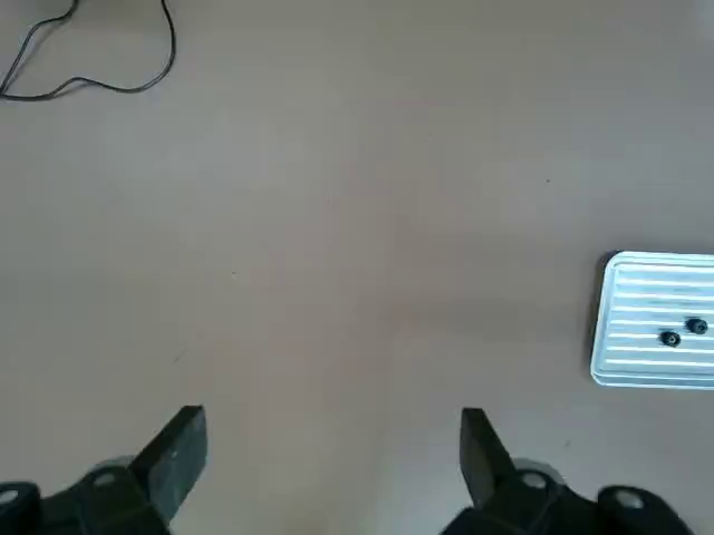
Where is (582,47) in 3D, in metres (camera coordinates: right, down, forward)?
(0.292, -0.295, 0.558)

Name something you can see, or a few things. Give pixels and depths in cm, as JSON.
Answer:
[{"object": "tray", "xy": [642, 297], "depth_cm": 60.9}]

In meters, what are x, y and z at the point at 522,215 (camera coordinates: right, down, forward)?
(0.226, -0.080, 0.596)

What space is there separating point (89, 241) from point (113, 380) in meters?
0.206

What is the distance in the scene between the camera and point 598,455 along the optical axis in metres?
0.659

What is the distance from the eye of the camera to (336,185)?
587 millimetres

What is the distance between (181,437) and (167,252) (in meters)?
0.532

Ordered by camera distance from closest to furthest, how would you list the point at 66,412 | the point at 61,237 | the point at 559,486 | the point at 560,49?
the point at 559,486
the point at 560,49
the point at 61,237
the point at 66,412

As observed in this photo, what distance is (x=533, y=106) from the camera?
0.571m

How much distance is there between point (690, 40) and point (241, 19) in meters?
0.580

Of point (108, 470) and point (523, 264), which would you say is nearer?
point (108, 470)

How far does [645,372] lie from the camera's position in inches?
24.76

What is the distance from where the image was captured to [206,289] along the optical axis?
0.610 m

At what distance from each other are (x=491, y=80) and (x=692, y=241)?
363 mm

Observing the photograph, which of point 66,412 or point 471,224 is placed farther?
point 66,412

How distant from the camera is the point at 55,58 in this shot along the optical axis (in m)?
0.556

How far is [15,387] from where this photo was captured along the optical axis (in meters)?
0.632

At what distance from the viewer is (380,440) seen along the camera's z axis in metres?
0.652
